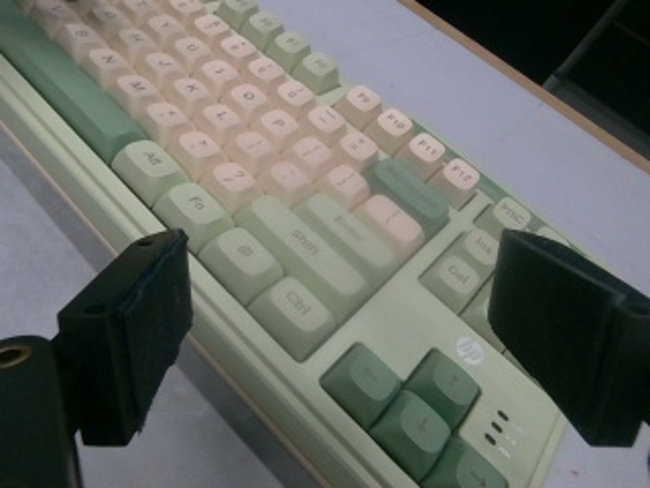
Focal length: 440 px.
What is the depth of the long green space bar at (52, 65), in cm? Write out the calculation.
Real size ≈ 1.7 cm
Edges: (33, 85), (65, 53)
Size in the image = √((65 − 33)² + (85 − 53)²) = 45 px
Distance from the camera = focal length × real size ÷ size in the image = 440 × 1.7 ÷ 45 = 16.6 cm
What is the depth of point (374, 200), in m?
0.170
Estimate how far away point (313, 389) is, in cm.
12.5
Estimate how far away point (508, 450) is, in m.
0.131
